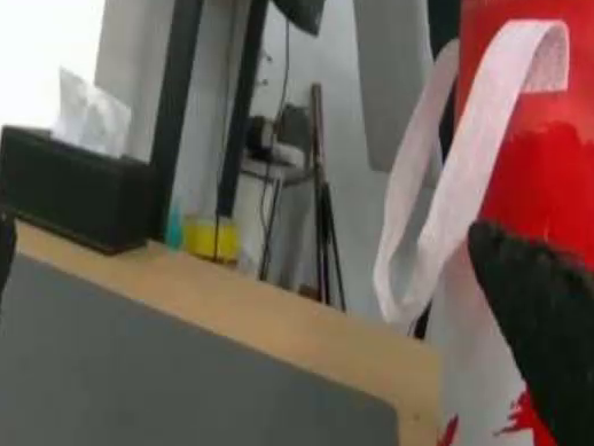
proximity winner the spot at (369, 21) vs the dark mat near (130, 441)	The dark mat near (130, 441)
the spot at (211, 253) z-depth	1.12m
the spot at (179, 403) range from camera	0.45m
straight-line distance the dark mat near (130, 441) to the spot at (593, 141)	0.30m
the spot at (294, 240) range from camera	3.22m
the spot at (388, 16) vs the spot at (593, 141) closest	The spot at (593, 141)
